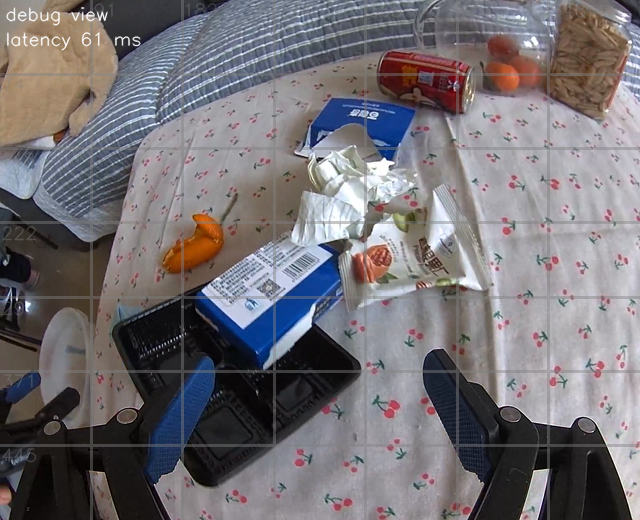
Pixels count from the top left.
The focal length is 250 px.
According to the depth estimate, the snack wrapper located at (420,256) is 0.203 meters from the camera.
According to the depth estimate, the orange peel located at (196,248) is 0.250 meters from the camera.
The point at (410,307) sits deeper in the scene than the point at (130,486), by 0.153 meters.
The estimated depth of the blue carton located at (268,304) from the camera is 0.166 meters.
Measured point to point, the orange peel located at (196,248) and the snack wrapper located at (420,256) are 0.190 meters apart.
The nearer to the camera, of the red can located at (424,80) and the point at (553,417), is the point at (553,417).
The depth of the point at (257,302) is 0.166 meters.
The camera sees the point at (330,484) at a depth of 0.162 meters.
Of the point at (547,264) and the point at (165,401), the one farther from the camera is the point at (547,264).
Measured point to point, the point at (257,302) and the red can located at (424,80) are 0.235 meters apart.
